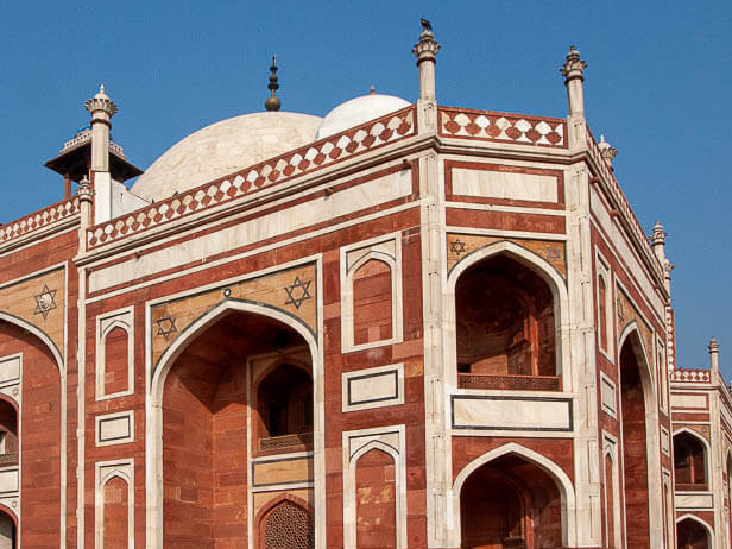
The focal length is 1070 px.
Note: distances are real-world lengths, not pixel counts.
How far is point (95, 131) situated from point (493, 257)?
9.61 meters

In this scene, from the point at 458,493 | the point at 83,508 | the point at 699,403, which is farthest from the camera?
the point at 699,403

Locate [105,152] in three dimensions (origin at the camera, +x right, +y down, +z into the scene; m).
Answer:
(-5.06, -2.37, 20.46)

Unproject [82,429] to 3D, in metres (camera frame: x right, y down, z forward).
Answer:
(-4.97, 2.72, 18.51)

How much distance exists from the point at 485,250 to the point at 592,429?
2.66 m

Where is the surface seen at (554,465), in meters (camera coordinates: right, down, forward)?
(2.38, 2.42, 13.84)

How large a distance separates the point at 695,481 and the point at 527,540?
57.7 ft

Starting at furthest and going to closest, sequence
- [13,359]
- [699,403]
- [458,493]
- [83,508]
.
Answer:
[699,403]
[13,359]
[83,508]
[458,493]

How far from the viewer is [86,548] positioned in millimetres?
17866

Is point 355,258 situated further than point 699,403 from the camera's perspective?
No

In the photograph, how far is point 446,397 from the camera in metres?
13.6

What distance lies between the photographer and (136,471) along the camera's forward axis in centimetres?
1714

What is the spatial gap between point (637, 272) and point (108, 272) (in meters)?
9.26

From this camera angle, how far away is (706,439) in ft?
97.2

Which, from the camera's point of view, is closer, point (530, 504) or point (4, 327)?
point (530, 504)

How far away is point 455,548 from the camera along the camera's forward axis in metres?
13.3

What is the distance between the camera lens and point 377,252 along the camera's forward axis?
14.6 metres

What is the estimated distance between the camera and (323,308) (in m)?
15.1

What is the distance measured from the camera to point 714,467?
2935 centimetres

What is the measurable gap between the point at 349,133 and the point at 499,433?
4.74 meters

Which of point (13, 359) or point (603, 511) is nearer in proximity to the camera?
point (603, 511)

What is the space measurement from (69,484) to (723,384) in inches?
740

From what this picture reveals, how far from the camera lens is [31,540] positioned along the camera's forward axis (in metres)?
20.0
